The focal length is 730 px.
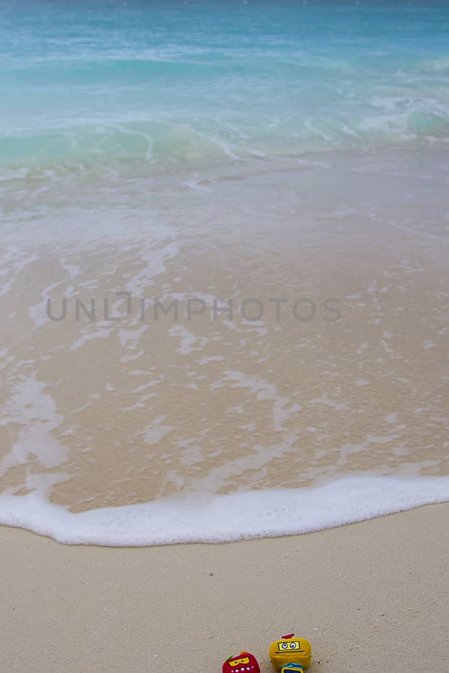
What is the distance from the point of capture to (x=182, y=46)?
27.3 metres

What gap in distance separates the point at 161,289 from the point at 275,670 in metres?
3.65

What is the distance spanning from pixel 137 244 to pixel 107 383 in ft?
8.74

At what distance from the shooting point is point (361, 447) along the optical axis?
3752 millimetres

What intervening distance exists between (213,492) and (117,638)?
98 cm

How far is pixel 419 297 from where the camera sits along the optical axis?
5522 mm

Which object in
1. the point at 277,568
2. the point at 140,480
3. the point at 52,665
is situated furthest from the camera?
the point at 140,480

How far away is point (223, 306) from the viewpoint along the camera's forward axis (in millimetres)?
5364

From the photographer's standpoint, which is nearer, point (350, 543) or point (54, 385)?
point (350, 543)

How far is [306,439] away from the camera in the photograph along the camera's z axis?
3.81m

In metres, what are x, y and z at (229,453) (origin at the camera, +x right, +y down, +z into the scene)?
(0.02, 0.59, 3.71)

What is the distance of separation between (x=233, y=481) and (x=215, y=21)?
5051 centimetres

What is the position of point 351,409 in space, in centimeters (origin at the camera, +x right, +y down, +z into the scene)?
(70, 40, 406)

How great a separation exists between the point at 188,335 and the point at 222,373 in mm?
579

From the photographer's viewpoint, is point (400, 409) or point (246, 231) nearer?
point (400, 409)

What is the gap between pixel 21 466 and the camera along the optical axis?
11.9ft

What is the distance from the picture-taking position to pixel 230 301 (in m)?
5.46

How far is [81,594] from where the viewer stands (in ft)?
9.10

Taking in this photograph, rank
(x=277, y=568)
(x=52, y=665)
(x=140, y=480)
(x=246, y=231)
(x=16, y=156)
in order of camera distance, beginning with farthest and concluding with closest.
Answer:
(x=16, y=156) → (x=246, y=231) → (x=140, y=480) → (x=277, y=568) → (x=52, y=665)

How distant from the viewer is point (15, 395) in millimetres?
4220

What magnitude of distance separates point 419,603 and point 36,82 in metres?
17.3

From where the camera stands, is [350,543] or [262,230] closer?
[350,543]

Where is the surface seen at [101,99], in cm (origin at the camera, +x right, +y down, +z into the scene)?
(-262, -508, 1528)
